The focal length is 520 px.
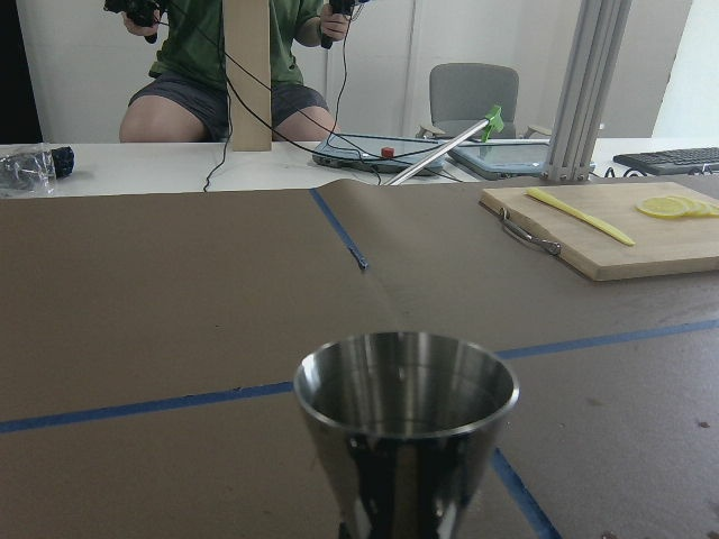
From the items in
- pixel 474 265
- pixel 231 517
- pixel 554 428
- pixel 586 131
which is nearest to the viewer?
pixel 231 517

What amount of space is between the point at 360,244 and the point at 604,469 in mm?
325

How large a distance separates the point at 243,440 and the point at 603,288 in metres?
0.37

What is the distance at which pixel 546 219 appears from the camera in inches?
23.90

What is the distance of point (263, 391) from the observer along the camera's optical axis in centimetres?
33.7

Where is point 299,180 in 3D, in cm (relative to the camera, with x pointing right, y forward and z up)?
(-12.5, 107.6, 19.0)

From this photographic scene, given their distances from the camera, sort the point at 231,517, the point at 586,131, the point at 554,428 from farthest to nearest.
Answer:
1. the point at 586,131
2. the point at 554,428
3. the point at 231,517

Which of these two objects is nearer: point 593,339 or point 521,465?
point 521,465

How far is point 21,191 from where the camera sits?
0.85m

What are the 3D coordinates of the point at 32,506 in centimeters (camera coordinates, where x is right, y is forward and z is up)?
(-15.9, 25.1, -11.4)

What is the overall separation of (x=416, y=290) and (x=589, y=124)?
458mm

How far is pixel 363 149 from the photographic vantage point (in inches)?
47.75

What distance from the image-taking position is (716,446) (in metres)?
0.32

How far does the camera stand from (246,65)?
117.9 centimetres

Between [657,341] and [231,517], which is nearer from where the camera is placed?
[231,517]

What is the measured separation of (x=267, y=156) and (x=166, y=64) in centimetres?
56.5

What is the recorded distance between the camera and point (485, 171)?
1.15 metres

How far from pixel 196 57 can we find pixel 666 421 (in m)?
1.49

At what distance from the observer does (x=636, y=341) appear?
415 millimetres

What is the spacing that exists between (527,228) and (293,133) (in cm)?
101.4

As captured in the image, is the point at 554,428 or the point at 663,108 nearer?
the point at 554,428

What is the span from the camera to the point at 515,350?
39.5cm

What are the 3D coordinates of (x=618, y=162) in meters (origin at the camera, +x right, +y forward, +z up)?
(0.692, 1.398, 0.296)
